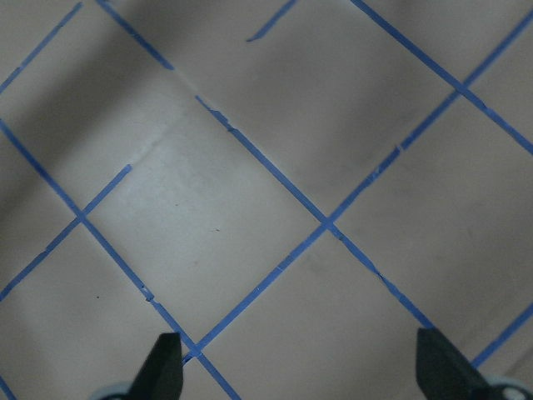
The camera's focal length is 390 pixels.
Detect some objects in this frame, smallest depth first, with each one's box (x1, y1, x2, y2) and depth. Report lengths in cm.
1. blue tape strip: [471, 302, 533, 368]; 45.1 cm
2. blue tape strip: [331, 226, 435, 328]; 46.9 cm
3. blue tape strip: [463, 9, 533, 87]; 47.3 cm
4. blue tape strip: [401, 91, 460, 151]; 48.1 cm
5. blue tape strip: [330, 148, 401, 222]; 48.6 cm
6. blue tape strip: [197, 353, 241, 400]; 50.1 cm
7. blue tape strip: [95, 0, 175, 70]; 54.7 cm
8. blue tape strip: [0, 2, 82, 94]; 57.7 cm

